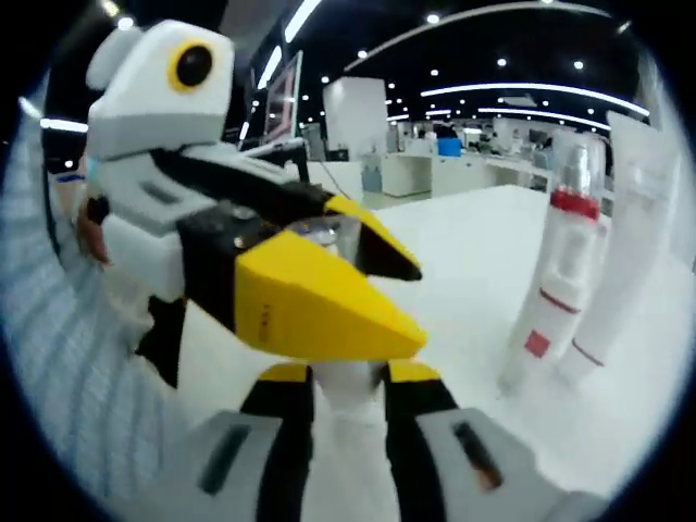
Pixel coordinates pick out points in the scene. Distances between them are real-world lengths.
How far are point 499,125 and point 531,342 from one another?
19.304ft

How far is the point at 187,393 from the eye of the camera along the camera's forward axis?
0.445 feet

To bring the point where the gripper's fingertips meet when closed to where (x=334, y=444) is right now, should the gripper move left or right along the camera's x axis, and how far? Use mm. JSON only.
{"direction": "left", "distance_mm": 20}

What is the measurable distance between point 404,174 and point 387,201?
0.538 m

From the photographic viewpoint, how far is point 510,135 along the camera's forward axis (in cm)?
360.9

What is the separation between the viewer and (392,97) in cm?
463.2

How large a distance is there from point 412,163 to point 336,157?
1541 millimetres

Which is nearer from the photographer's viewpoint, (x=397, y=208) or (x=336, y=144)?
(x=397, y=208)

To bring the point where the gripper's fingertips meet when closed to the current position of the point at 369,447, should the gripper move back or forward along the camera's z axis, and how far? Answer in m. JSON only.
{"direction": "back", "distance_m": 0.023}

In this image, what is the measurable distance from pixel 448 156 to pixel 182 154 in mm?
3149

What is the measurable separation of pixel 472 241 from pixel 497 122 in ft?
18.597

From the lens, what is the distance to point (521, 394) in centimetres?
10.5

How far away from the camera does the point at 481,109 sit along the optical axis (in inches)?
153.02

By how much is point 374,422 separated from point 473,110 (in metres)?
6.183

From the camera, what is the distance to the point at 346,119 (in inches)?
140.72

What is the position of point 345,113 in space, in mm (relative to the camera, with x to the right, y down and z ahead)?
(-63, -2641, 3522)

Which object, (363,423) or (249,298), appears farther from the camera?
(363,423)

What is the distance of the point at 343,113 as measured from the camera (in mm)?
3514

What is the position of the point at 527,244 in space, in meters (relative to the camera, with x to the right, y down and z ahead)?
(0.315, -0.027, 0.310)

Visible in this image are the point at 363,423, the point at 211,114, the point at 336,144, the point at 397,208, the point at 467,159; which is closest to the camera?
the point at 211,114

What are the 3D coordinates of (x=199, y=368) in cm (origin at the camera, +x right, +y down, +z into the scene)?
(-14.0, 10.2, 16.3)

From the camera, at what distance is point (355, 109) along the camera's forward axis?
3526mm

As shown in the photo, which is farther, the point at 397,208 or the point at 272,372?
the point at 397,208

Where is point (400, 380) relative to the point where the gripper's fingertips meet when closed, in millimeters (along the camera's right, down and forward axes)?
(11, -3, -40)

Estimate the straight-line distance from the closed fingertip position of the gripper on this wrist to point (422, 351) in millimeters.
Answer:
68

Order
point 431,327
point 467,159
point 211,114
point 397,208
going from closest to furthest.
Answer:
point 211,114 → point 431,327 → point 397,208 → point 467,159

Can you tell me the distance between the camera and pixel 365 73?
3.528 m
